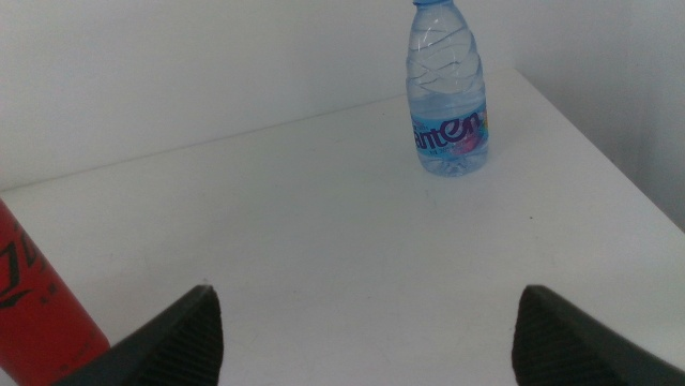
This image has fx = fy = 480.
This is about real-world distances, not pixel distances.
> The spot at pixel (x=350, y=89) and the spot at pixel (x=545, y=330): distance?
Just about 53.4 centimetres.
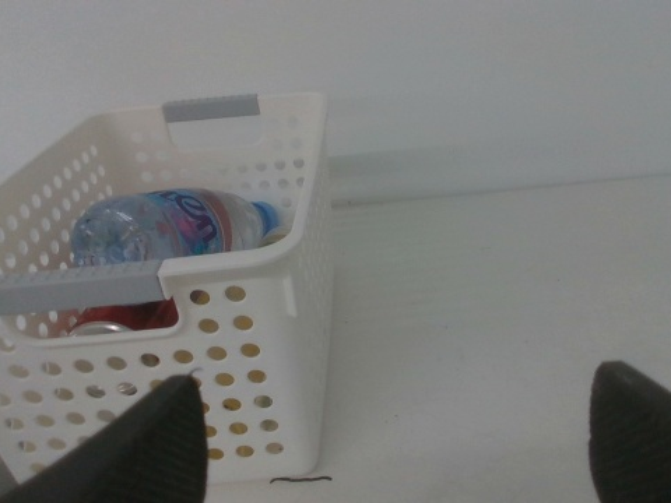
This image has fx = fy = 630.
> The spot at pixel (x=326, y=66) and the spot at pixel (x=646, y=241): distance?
Just about 31.5 centimetres.
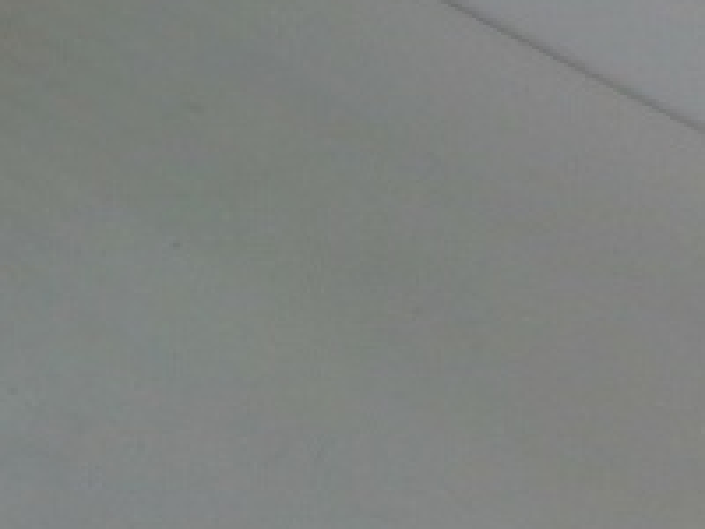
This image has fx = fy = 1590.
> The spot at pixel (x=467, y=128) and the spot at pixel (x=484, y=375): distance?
Just about 12.1 centimetres.
